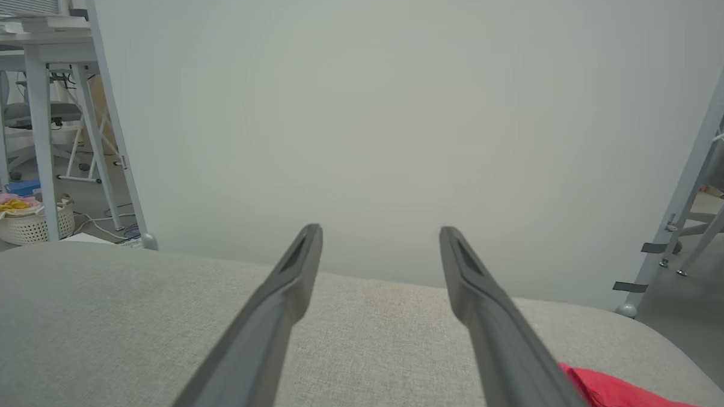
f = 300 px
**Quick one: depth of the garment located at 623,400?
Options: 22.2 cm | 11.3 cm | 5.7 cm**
22.2 cm

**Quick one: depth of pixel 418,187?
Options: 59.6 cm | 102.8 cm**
59.6 cm

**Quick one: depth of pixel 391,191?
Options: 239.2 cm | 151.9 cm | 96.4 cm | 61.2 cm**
61.2 cm

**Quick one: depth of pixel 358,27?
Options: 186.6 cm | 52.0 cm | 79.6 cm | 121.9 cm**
52.0 cm

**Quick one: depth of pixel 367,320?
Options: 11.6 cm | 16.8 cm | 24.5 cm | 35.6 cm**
35.6 cm

